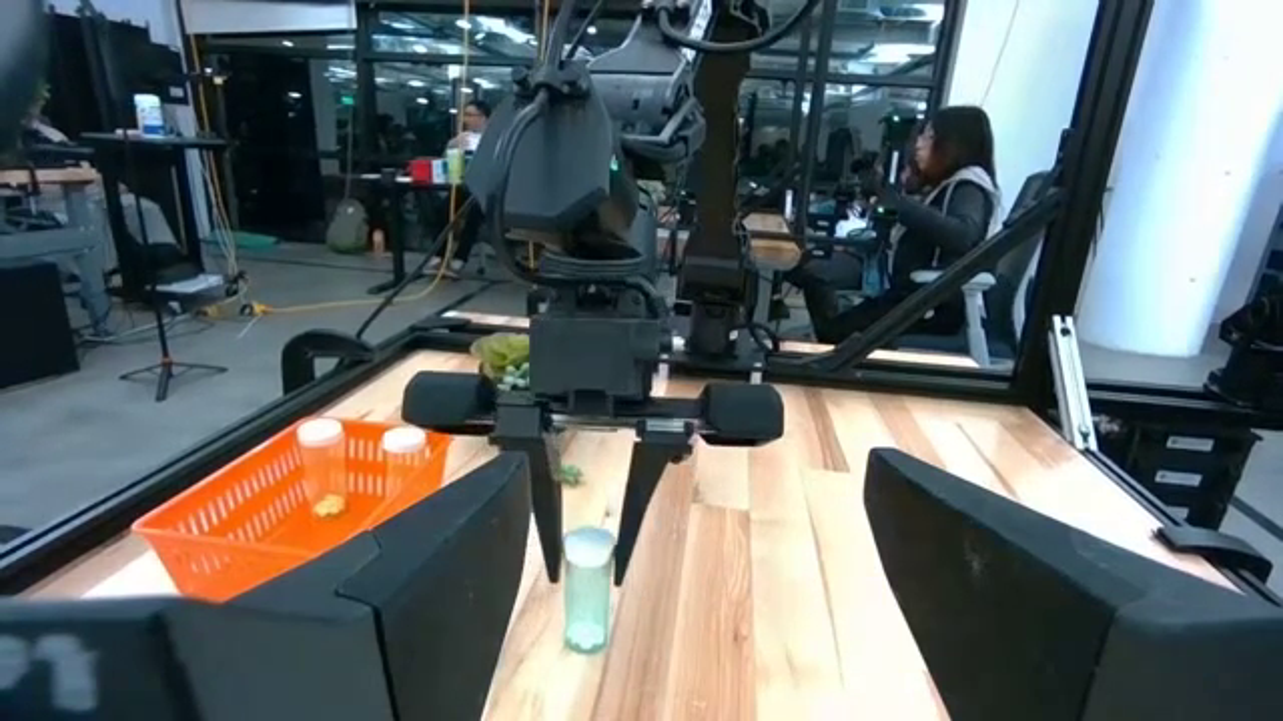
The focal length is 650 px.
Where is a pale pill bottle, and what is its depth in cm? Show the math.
Location: (323, 447)
Edges: (317, 418), (330, 495)
Size in pixels = √((330 − 317)² + (495 − 418)²) = 78 px
True size ≈ 5.4 cm
Depth = focal length × true size / size in pixels = 650 × 5.4 / 78 = 45.0 cm
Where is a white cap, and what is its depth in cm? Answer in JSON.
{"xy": [397, 443], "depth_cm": 41.7}
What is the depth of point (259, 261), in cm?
439.4
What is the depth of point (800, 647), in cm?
35.0
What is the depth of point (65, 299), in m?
2.637
